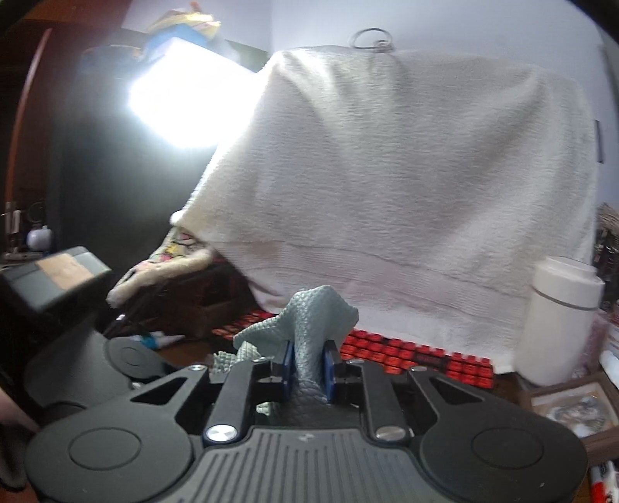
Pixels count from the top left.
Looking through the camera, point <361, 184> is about 13.8 inches away.
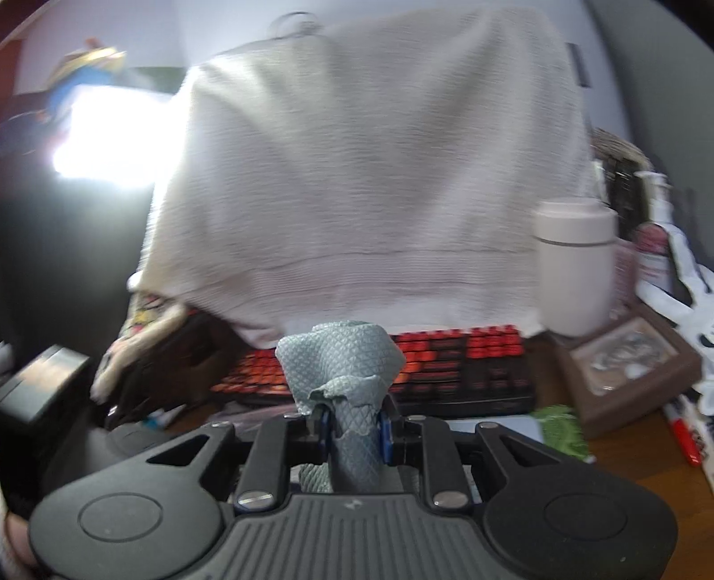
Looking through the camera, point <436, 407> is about 10.2 inches away.
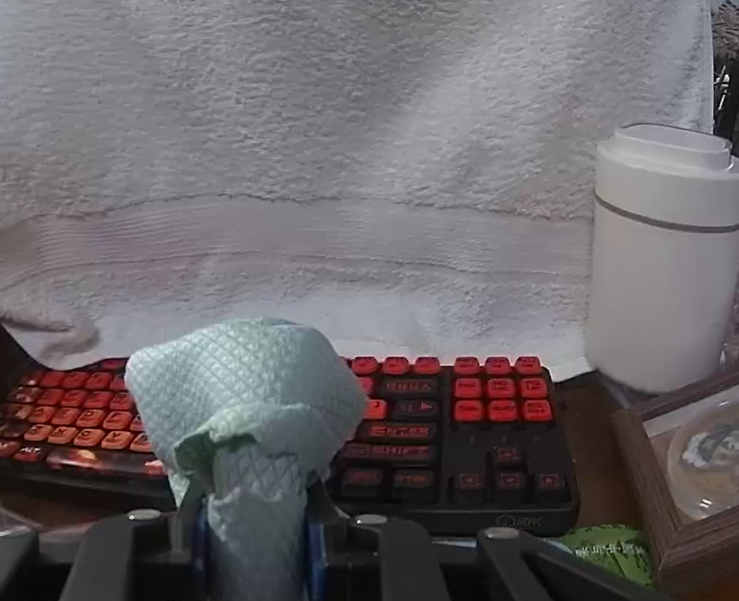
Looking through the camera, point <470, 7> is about 12.5 inches away.
